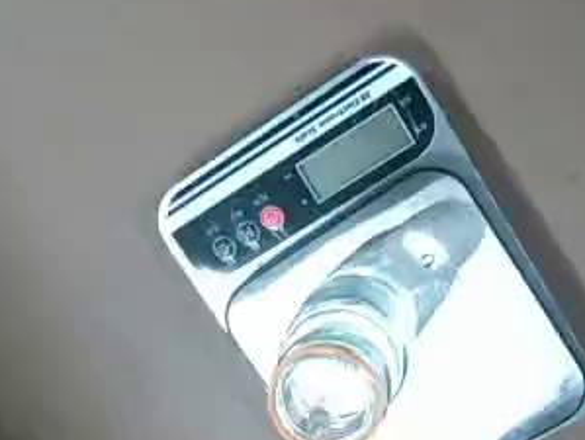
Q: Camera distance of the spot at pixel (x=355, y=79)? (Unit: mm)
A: 360 millimetres
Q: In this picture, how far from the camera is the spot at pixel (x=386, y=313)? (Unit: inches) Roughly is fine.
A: 12 inches
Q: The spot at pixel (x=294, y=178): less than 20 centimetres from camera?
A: no
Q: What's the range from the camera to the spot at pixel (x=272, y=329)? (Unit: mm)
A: 374 millimetres
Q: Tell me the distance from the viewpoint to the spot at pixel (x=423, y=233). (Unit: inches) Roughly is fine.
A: 14 inches
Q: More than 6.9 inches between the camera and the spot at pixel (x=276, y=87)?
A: yes
